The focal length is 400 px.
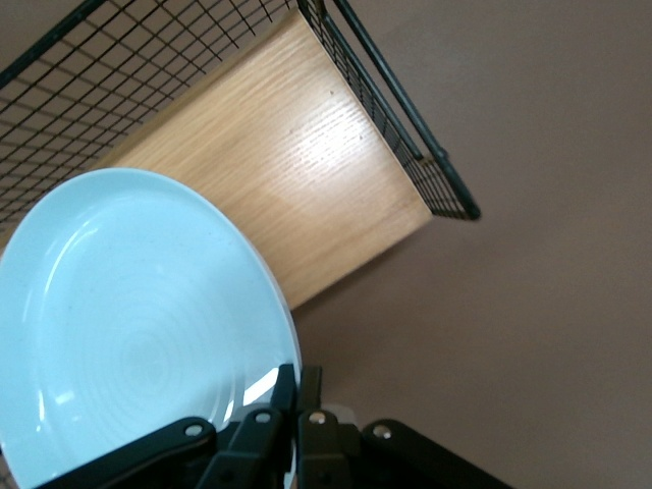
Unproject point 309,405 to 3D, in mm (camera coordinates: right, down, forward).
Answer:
(-6, 51, 126)

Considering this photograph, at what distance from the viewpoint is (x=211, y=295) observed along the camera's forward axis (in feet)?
0.64

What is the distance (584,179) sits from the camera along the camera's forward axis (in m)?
0.38

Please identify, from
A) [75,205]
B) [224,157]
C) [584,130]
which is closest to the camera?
[75,205]

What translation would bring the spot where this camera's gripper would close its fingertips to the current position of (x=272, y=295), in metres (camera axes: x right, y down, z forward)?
(-0.015, -0.037, 0.014)

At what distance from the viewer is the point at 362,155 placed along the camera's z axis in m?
0.24

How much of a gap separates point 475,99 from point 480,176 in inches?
2.93

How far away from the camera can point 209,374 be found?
0.20 metres

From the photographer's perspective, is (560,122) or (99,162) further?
(560,122)

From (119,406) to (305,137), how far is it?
0.613 feet

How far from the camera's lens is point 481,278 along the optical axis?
398mm

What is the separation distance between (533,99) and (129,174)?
362 mm

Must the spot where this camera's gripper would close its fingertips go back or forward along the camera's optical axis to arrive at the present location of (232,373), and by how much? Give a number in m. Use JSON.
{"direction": "forward", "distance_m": 0.026}

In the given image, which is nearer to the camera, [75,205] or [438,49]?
[75,205]

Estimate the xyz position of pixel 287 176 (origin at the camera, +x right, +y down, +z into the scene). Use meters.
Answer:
(-0.025, -0.043, 0.246)

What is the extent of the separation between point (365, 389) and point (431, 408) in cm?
7.3

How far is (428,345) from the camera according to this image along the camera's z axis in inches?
16.16

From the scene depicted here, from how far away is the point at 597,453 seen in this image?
407 millimetres

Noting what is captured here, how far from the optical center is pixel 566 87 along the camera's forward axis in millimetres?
370

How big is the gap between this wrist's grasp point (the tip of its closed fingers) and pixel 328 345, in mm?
260

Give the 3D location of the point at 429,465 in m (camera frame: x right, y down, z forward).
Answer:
(0.025, 0.054, 0.096)

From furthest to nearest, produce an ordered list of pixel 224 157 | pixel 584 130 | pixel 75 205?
pixel 584 130 → pixel 224 157 → pixel 75 205

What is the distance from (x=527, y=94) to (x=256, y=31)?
270mm

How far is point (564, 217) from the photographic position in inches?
15.10

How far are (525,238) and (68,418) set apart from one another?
1.295ft

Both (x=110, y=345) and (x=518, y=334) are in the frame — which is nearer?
(x=110, y=345)

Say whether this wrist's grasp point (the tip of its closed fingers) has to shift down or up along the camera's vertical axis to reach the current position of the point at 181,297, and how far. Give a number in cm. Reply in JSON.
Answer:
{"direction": "up", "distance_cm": 3.3}
